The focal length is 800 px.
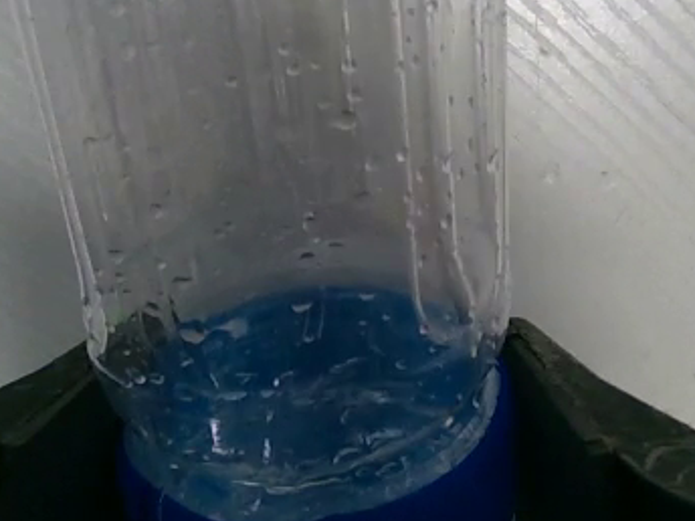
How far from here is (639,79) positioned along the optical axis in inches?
5.52

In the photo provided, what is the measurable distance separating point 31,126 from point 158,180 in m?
0.028

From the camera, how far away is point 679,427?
0.298ft

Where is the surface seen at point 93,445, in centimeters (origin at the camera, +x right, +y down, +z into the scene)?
(-3.5, 2.6, 11.1)

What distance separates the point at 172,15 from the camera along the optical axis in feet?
0.417

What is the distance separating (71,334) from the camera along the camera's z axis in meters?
0.157

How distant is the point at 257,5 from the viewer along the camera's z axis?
0.413 feet

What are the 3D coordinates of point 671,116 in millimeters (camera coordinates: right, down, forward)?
(59, -26, 143)

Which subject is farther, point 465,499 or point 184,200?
point 184,200

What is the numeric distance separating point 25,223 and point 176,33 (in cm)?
4.9

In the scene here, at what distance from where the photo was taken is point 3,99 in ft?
0.459

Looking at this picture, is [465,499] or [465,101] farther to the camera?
[465,101]

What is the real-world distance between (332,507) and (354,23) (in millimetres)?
75

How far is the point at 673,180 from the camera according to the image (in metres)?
0.148

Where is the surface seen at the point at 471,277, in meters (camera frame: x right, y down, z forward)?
(0.023, 0.003, 0.149)

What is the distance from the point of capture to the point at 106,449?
4.54 inches

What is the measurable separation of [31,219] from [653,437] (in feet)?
0.375

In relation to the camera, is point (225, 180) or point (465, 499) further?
point (225, 180)

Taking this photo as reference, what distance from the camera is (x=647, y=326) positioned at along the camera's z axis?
159mm

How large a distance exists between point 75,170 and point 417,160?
6.1 centimetres

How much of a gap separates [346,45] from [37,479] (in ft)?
0.259
